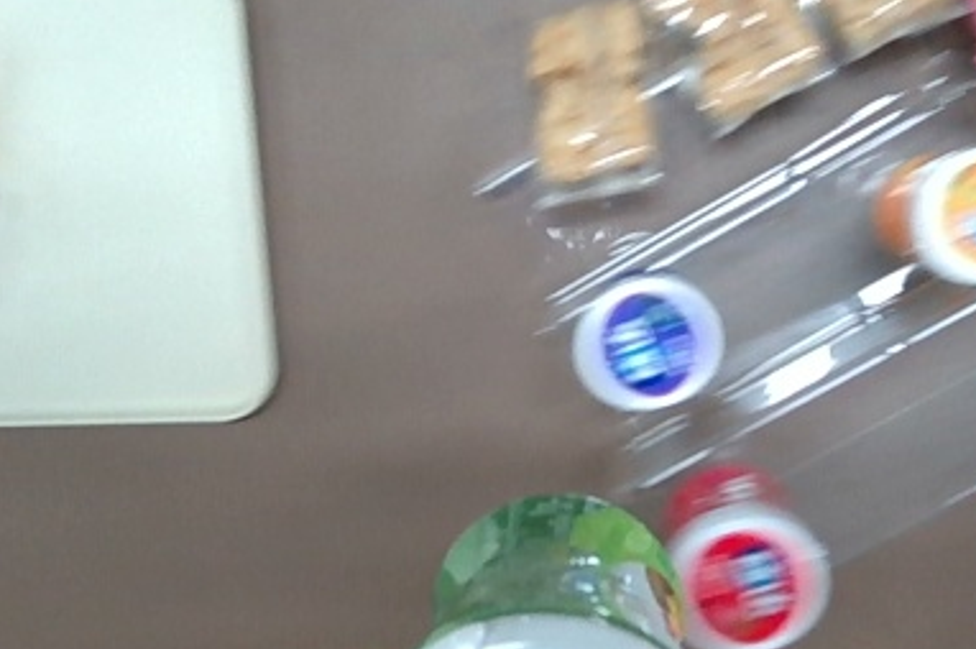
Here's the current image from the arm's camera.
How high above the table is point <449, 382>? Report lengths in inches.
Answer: About 0.0 in
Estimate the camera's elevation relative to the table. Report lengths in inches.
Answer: About 22.8 in
